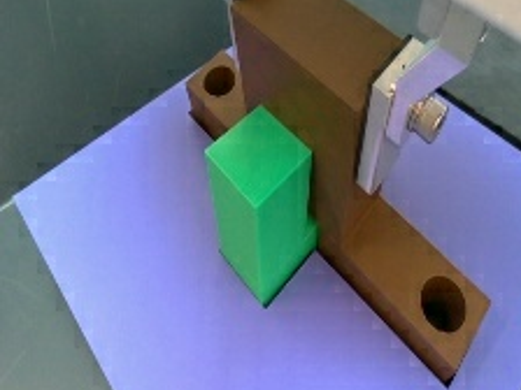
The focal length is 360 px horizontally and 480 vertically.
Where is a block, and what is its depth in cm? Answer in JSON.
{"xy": [259, 172], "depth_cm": 13.5}
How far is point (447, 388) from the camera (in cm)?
15.2
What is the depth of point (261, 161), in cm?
13.8
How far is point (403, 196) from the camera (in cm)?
20.3
